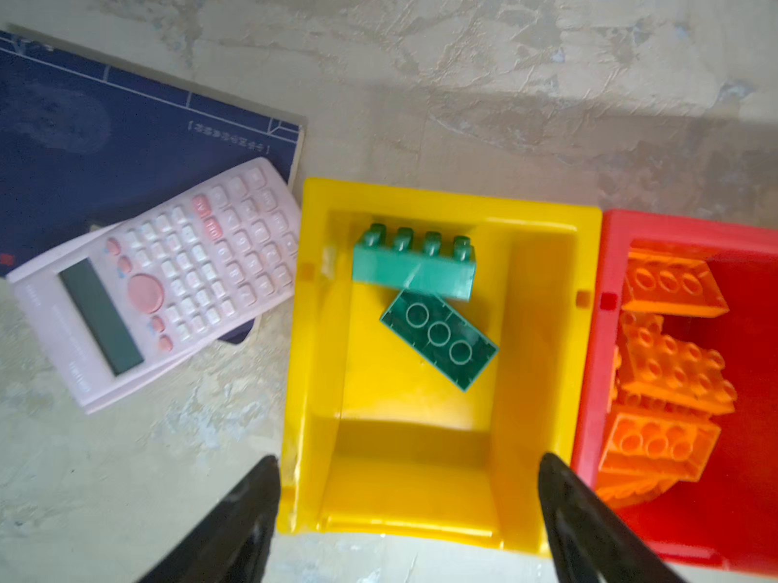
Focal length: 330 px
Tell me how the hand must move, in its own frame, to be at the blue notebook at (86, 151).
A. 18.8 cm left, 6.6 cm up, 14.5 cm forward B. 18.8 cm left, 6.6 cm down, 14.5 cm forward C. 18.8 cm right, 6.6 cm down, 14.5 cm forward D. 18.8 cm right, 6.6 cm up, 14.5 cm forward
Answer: A. 18.8 cm left, 6.6 cm up, 14.5 cm forward
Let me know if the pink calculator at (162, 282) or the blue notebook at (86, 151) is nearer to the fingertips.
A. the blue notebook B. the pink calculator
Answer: B. the pink calculator
